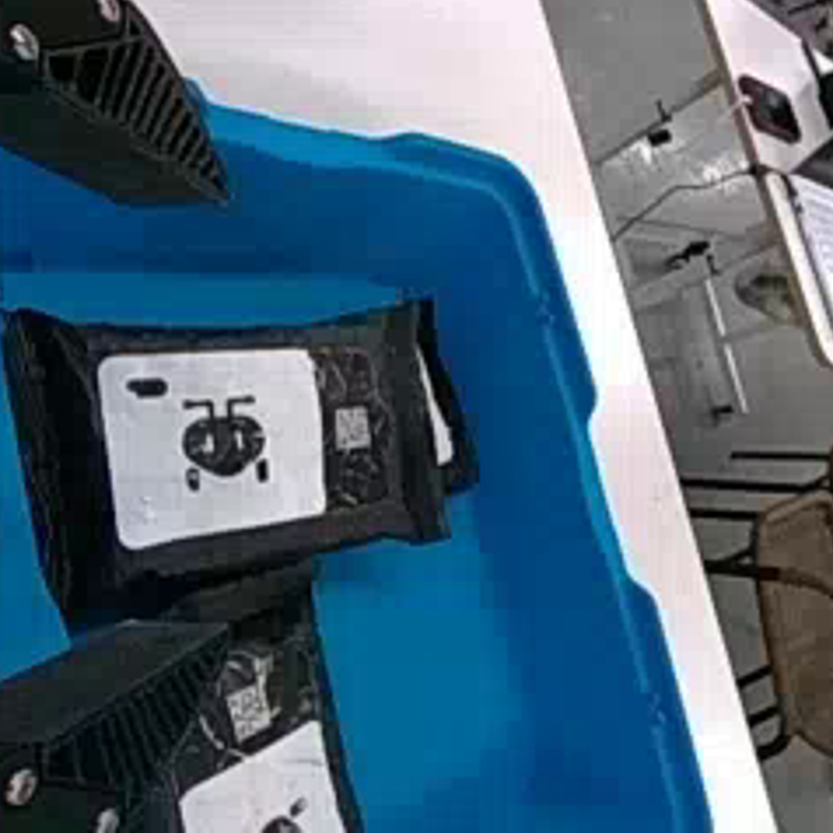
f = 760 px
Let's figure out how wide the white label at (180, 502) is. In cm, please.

approx. 6.4 cm

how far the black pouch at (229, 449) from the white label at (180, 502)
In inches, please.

approx. 0.8 in

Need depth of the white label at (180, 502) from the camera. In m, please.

approx. 0.224 m

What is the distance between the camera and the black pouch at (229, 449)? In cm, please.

approx. 23.5 cm

